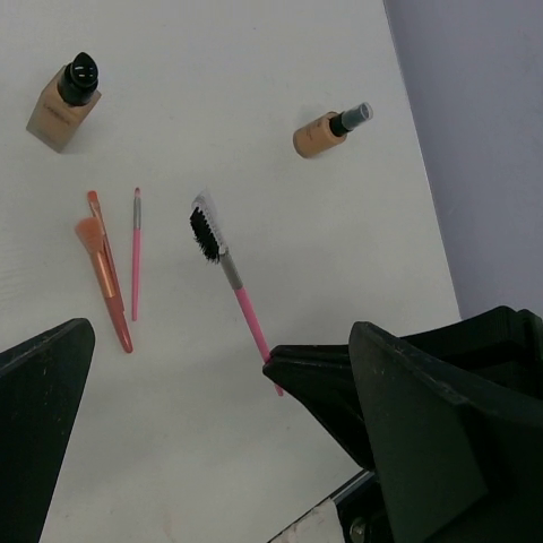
the square tan bottle at (x=69, y=96) lateral side vs the fingertips: Left.
the small round tan bottle at (x=326, y=132) lateral side vs the fingertips: Right.
forward gap from the fingertips along the gripper's axis to the small round tan bottle at (x=326, y=132): 340mm.
the square tan bottle at (x=69, y=96) offset from the fingertips along pointing direction: 198mm.
